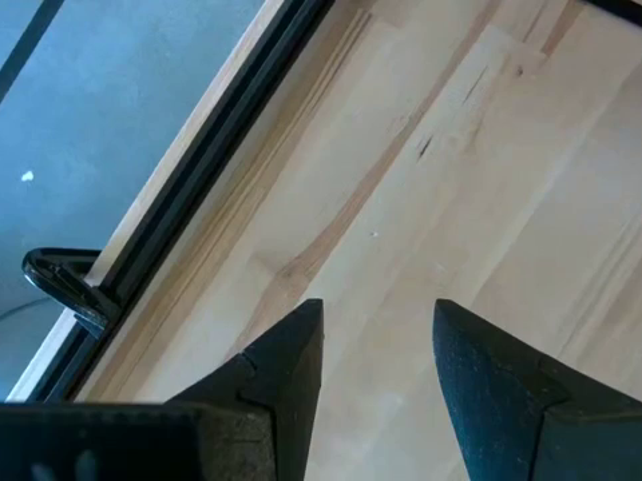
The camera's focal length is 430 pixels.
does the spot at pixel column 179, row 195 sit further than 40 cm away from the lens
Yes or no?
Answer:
no
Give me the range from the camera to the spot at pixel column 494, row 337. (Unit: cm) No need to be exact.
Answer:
That's 8 cm.
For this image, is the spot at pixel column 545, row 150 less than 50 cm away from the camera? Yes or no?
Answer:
yes
